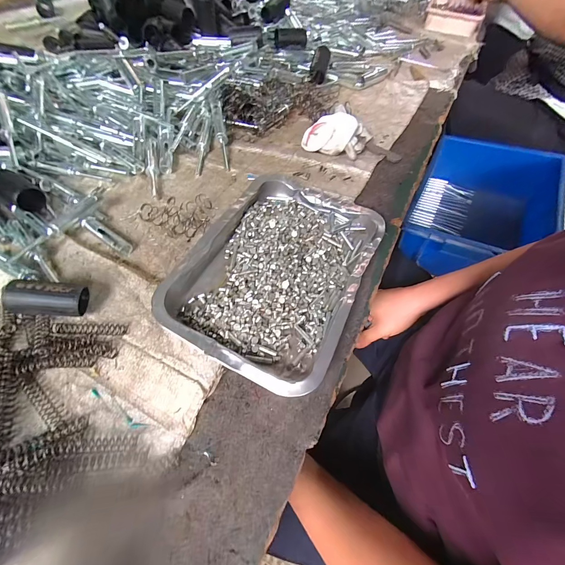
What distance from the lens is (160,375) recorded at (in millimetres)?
274

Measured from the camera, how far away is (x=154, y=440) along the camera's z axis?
0.24m

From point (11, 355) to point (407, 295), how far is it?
18.46 inches

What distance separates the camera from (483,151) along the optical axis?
806 millimetres

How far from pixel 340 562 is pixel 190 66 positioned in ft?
2.51

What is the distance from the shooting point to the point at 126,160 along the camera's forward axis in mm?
407

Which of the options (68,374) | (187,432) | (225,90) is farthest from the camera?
(225,90)

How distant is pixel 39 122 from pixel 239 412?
497 millimetres

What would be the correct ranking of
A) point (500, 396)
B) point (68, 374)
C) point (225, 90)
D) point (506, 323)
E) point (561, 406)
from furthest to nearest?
point (225, 90)
point (68, 374)
point (506, 323)
point (500, 396)
point (561, 406)

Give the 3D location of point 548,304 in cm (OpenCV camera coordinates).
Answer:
(19.2, 1.6, 20.8)

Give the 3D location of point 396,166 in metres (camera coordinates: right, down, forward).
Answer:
(0.182, -0.186, 0.456)

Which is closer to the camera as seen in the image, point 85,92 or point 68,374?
point 68,374

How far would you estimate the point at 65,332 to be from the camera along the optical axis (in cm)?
28.8

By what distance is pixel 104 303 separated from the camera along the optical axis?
309mm

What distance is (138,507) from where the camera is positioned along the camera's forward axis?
0.710 ft

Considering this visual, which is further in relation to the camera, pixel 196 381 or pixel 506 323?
pixel 196 381

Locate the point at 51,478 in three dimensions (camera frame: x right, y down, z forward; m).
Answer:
(-0.184, 0.155, 0.218)

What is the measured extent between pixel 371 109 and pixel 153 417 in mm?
608

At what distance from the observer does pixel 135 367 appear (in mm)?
278

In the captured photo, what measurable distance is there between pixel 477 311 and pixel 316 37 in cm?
71.5

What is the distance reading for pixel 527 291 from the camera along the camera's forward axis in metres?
0.22

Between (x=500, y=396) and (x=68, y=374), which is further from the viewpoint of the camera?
(x=68, y=374)

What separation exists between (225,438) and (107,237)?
0.28 meters
